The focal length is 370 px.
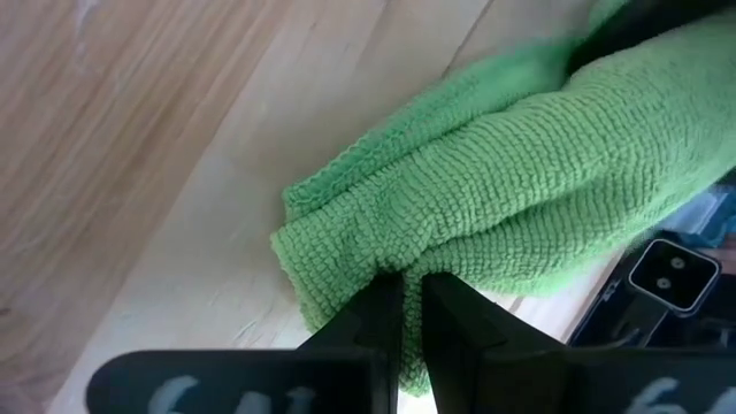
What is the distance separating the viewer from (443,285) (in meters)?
0.084

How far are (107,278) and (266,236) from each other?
0.097ft

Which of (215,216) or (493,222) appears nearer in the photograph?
(215,216)

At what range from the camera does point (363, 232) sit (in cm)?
9.1

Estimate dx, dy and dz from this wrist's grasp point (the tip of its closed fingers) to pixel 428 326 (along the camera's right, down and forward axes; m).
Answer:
(0.003, 0.008, -0.022)

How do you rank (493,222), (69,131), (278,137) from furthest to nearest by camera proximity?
(493,222), (278,137), (69,131)

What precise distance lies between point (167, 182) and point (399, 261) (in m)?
0.054

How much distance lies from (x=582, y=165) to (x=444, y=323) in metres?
0.060

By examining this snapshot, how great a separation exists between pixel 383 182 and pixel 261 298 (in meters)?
0.040

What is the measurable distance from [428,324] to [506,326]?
0.083ft

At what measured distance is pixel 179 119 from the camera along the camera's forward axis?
6.1 cm

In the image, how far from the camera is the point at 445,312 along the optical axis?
73 mm

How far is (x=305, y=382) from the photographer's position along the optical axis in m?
0.035

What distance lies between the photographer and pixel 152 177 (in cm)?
6.3

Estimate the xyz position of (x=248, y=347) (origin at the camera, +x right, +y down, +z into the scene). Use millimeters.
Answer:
(-30, 34, 91)

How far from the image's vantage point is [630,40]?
0.401 feet

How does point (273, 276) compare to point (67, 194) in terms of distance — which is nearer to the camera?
point (67, 194)

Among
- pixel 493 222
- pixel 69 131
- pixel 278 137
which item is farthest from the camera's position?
pixel 493 222

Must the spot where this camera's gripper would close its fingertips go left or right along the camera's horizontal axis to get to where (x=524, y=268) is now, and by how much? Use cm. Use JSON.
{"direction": "right", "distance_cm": 3.3}

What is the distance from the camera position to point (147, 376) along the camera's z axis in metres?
0.035

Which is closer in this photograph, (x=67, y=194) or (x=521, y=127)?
(x=67, y=194)

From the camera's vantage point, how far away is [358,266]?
91mm

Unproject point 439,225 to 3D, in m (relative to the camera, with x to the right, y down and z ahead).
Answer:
(0.017, 0.004, 0.094)

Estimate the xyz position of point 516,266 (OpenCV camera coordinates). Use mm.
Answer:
(40, 15, 102)

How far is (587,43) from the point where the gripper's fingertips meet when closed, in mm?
96
